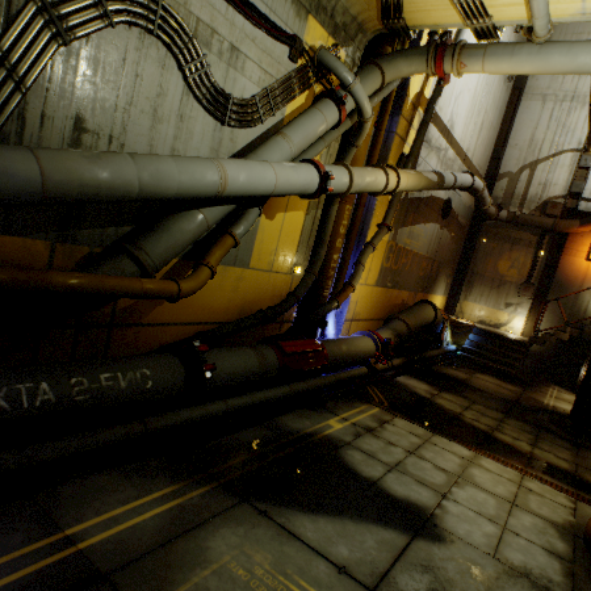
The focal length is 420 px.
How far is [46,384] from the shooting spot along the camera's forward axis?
4.30m

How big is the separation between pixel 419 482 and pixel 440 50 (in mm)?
7661

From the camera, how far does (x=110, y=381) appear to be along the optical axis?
482 centimetres

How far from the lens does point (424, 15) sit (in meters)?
7.60

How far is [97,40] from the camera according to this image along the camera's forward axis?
4914 millimetres

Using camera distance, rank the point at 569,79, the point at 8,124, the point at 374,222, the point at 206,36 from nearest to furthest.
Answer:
the point at 8,124 → the point at 206,36 → the point at 374,222 → the point at 569,79

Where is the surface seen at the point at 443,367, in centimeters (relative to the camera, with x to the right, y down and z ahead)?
(476, 229, 1311)

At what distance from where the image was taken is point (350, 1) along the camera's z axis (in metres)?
7.77

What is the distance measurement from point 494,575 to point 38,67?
6847mm

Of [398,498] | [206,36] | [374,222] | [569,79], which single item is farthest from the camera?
[569,79]

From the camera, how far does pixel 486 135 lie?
55.6 ft

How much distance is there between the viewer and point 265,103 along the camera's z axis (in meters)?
7.00

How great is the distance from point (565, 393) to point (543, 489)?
9433mm

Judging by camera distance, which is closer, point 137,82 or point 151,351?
point 137,82

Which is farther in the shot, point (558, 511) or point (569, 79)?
point (569, 79)

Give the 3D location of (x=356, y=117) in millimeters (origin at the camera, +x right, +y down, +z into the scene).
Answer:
(1266, -3603, 8580)

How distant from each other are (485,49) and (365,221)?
470 cm

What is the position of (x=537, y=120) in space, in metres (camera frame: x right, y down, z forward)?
(10.27, -7.39, 17.37)

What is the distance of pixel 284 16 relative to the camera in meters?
6.91

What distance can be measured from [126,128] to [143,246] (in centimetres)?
149

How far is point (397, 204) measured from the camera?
11.1m

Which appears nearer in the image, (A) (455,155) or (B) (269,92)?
(B) (269,92)

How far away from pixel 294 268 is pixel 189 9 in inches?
187
